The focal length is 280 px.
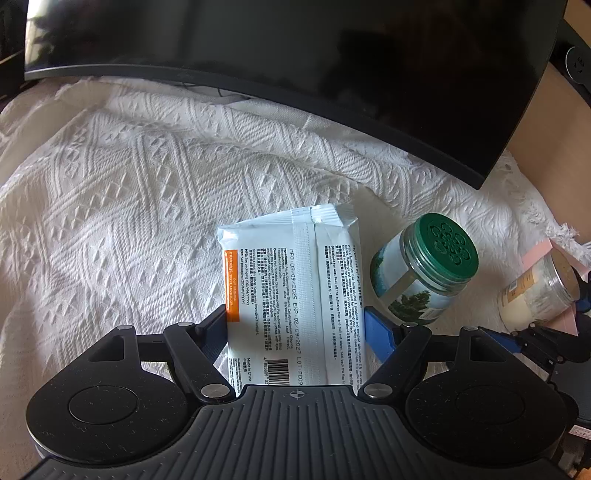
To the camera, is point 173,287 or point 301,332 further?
point 173,287

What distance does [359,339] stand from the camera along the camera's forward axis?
12.7 cm

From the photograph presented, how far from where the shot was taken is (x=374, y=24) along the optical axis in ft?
0.60

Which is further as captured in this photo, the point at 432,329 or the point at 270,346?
the point at 432,329

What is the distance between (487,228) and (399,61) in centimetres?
26.8

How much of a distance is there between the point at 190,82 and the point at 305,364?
0.31m

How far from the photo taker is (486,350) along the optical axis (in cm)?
7.2

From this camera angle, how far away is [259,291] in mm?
134

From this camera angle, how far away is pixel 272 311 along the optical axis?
0.13 meters

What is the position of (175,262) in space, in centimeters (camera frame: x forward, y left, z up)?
(19.2, 9.0, -1.5)

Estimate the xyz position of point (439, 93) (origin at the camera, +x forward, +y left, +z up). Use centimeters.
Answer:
(21.3, -14.2, 14.7)

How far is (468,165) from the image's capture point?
0.831 feet

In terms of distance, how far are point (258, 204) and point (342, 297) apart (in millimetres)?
120

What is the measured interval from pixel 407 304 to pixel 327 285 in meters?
0.11

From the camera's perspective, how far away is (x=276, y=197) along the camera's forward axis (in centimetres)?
22.8

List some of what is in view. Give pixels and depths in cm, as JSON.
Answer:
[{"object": "white woven cloth", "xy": [129, 207], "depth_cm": 19.4}, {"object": "curved dark monitor", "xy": [296, 74], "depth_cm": 23.9}, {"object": "green-lidded jar", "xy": [425, 273], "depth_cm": 19.0}]

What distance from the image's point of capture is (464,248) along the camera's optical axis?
7.81 inches

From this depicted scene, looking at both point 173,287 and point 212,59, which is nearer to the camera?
point 173,287
